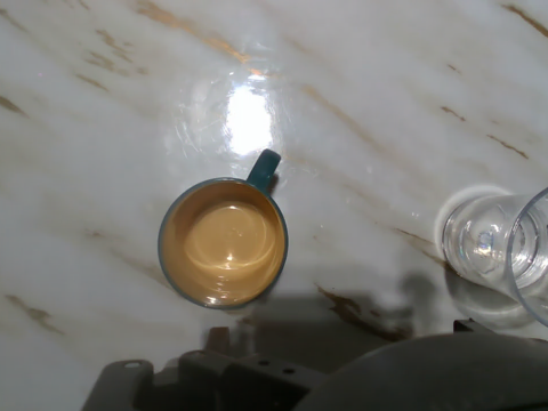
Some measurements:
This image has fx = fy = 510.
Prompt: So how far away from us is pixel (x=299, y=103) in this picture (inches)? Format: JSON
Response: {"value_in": 16.8}

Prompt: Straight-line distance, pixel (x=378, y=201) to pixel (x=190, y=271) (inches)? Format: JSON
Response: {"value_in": 6.5}

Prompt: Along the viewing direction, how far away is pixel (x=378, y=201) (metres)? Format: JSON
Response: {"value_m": 0.431}

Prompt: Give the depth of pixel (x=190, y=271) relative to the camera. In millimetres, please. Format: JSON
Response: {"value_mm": 390}

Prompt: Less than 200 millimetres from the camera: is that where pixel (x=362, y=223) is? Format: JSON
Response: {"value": false}

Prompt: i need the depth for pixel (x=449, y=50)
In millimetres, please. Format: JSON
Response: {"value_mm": 431}

